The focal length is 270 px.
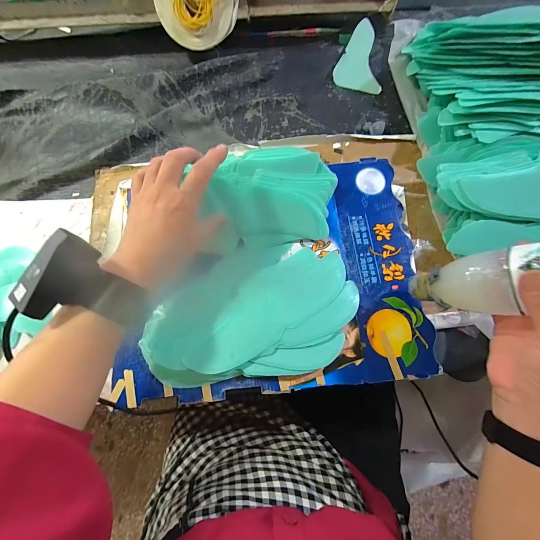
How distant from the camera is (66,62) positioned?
0.472 m

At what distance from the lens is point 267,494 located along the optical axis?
32.3 centimetres

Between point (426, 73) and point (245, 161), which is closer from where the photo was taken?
point (245, 161)

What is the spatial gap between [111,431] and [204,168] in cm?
108.9

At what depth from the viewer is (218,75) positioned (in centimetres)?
45.1

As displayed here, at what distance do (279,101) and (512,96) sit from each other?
32.2 cm

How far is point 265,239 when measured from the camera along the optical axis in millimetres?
369

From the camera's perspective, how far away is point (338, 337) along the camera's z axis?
0.330 m

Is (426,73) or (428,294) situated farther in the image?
(426,73)

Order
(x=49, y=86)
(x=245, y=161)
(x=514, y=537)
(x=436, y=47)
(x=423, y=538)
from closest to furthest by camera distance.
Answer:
(x=514, y=537) → (x=245, y=161) → (x=436, y=47) → (x=49, y=86) → (x=423, y=538)

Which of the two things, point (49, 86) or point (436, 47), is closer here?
point (436, 47)

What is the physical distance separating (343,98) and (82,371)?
1.686ft

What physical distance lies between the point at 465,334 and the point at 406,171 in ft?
0.807

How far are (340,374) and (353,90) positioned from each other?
46.0 centimetres

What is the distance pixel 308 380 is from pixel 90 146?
474 mm

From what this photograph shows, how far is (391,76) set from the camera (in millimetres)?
460

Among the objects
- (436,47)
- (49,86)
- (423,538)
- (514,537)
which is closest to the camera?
(514,537)

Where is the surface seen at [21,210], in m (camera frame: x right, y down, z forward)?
(-0.373, -0.089, 0.400)

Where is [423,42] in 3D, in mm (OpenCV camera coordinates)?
(241, -356, 418)

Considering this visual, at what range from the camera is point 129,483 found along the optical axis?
2.861 ft

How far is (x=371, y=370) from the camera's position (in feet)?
1.076

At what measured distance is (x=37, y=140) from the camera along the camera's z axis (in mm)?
426

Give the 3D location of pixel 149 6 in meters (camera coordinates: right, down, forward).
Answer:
(-0.195, -0.424, 0.430)
